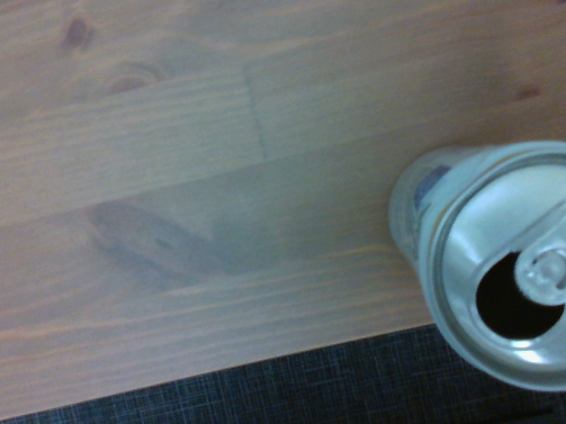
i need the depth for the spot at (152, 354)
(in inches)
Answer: approximately 12.1 inches
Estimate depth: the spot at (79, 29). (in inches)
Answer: approximately 11.6 inches
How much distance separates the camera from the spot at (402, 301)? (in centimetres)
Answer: approximately 29.7 centimetres
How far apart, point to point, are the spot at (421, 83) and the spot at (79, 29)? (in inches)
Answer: approximately 5.9 inches
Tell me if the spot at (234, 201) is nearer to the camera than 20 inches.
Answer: yes
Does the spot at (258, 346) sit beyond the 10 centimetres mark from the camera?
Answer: yes
